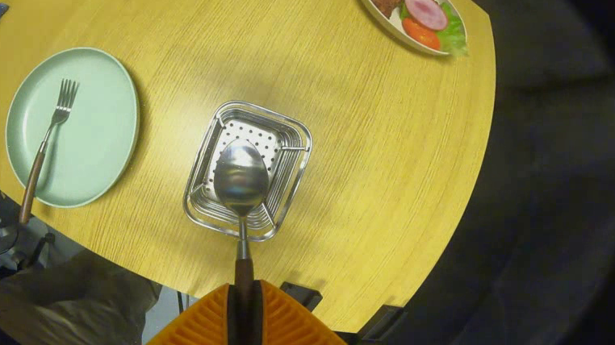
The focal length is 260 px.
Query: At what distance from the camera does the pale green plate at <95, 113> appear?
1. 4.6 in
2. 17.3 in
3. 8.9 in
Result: 3
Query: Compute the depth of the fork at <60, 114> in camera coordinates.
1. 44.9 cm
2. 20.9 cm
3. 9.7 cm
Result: 2
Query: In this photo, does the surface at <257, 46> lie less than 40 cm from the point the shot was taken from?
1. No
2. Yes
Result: 2
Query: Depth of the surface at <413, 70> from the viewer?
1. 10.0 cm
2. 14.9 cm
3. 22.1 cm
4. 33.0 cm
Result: 4
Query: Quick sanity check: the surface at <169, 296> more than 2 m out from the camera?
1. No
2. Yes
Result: 1
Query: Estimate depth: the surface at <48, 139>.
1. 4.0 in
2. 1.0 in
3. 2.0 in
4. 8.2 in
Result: 4
